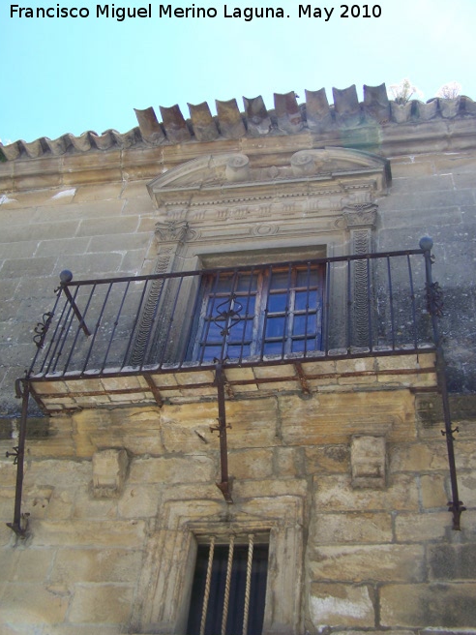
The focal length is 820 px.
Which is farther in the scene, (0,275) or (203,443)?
(0,275)

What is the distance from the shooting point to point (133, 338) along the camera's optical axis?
21.3ft

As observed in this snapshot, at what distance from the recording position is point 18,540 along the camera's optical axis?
5.33m

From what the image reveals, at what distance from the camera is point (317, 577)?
4684mm

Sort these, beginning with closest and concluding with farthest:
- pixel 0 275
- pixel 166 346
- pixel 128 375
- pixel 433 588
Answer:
1. pixel 433 588
2. pixel 128 375
3. pixel 166 346
4. pixel 0 275

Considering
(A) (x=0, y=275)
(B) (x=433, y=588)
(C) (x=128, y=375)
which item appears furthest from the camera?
(A) (x=0, y=275)

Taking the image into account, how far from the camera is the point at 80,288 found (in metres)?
7.20

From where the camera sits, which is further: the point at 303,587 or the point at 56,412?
the point at 56,412

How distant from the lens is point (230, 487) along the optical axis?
205 inches

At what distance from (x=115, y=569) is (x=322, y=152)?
4439 millimetres

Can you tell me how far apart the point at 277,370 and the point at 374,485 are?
926 mm

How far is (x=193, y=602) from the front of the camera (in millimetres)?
4900

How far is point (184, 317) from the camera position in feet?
21.8

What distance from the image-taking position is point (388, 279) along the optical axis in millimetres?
6307

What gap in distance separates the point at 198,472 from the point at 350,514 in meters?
1.06

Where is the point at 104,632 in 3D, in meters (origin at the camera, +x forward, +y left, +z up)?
(4.70, 0.76, -1.79)

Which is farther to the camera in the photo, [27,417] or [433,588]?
[27,417]

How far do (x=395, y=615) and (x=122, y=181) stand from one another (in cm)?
540

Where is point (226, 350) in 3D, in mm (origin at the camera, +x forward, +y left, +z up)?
(6430, 87, -260)

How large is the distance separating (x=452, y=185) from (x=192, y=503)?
3873 millimetres

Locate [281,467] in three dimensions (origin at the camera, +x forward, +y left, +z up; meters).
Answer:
(5.32, -0.28, -0.96)

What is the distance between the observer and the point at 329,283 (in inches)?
258

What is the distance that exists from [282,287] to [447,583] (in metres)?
3.10
